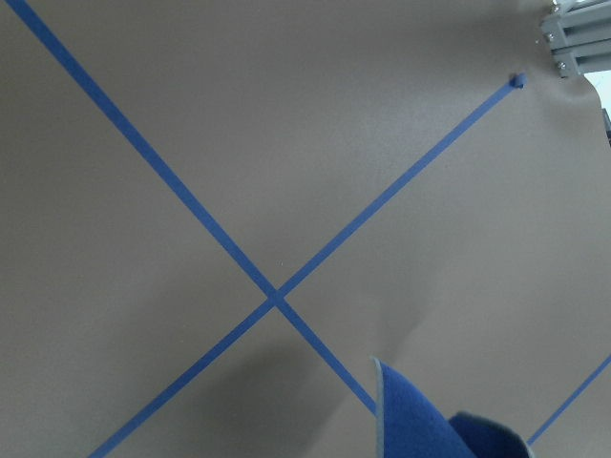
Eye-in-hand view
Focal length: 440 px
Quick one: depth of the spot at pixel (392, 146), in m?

0.420 metres

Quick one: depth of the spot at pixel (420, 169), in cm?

43.5 centimetres

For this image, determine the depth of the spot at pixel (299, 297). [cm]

41.8 centimetres

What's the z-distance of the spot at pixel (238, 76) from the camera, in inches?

14.2 inches

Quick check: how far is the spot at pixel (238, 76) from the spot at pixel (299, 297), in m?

0.202 metres

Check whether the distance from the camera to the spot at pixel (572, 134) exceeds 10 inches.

Yes

